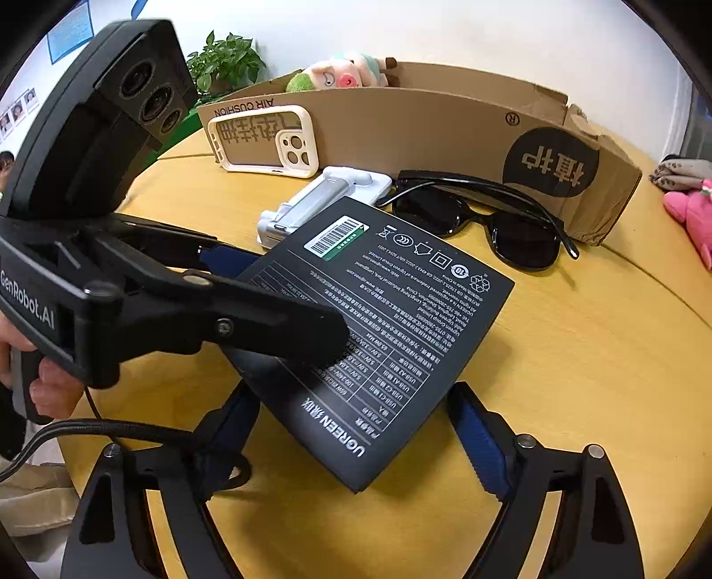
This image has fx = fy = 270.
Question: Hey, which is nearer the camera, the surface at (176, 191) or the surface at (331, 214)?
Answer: The surface at (331, 214)

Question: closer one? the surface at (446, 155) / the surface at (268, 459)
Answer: The surface at (268, 459)

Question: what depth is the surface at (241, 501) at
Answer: About 10.3 centimetres

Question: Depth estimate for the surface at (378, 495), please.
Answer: About 10.2 centimetres

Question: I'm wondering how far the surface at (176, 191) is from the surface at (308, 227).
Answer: About 30.1 centimetres

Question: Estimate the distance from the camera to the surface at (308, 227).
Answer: About 13.3 centimetres

